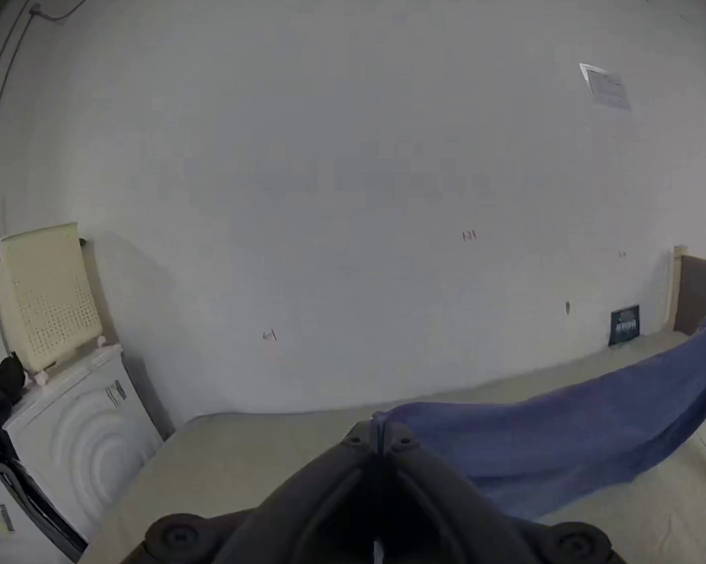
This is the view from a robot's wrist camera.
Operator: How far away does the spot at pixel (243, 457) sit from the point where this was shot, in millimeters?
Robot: ~671 millimeters.
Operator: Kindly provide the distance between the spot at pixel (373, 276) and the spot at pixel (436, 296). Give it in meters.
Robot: ~0.192 meters.
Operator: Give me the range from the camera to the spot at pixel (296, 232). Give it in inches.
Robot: ~31.9 inches.
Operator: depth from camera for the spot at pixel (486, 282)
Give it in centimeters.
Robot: ~78.6 centimeters.
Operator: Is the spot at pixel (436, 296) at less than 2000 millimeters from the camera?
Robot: Yes.
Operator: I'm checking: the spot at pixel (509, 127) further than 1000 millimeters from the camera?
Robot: No.
